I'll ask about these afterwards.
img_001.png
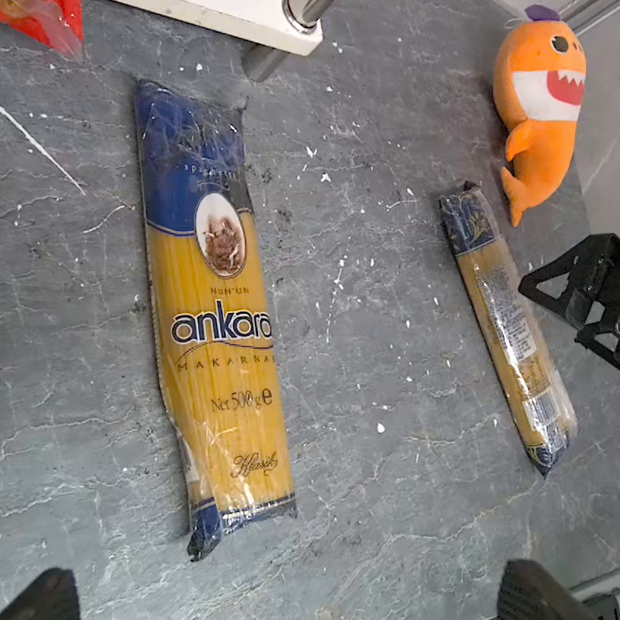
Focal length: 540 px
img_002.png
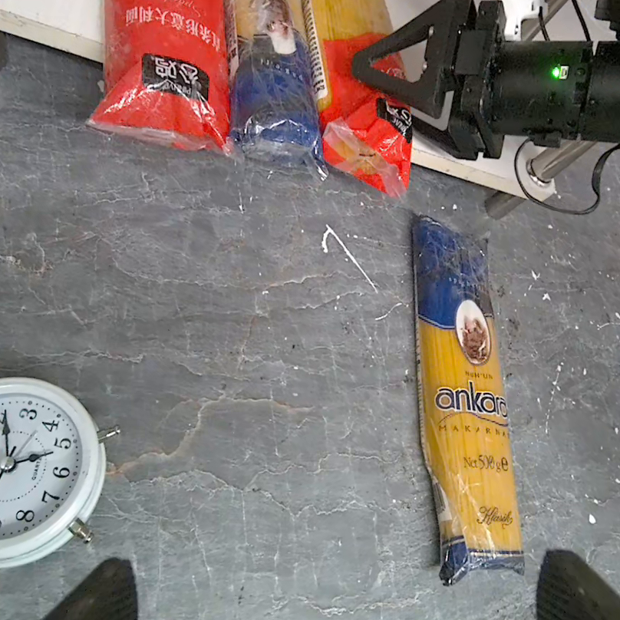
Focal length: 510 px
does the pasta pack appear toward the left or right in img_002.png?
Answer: Right.
